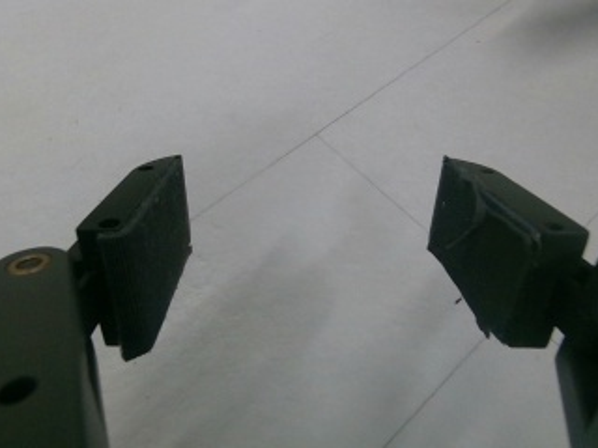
Along the viewing direction, how far away is pixel x=219, y=402? No need to be exact. Answer: 114mm
Give the 3D distance separating pixel x=518, y=223 and pixel x=111, y=103. No need to be exact. Answer: 158mm
How much distance separates the camera from pixel x=384, y=267? No need to be exact. Answer: 136mm
Work out how far pixel x=421, y=266 is from the camera's viewpoint. No need to be exact. Answer: 136mm
